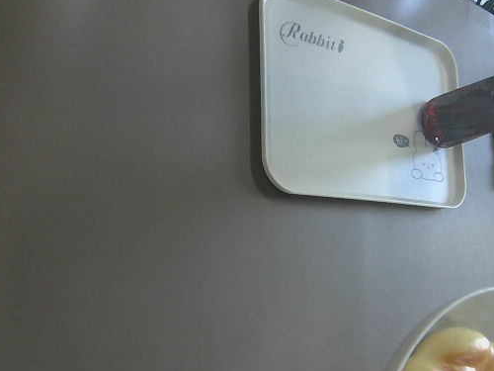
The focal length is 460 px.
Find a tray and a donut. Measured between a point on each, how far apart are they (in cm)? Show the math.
Tray: at (350, 76), depth ~ 51.2 cm
Donut: at (457, 366), depth ~ 19.3 cm
Offset across the image ~ 22.7 cm
Depth offset = 51.2 - 19.3 = 31.9 cm
Straight-line distance = sqrt(offset across the image**2 + depth offset**2) = sqrt(22.7**2 + 31.9**2) = 39.2 cm
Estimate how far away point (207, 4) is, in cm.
42.5
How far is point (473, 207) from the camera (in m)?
0.612
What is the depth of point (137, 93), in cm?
37.8
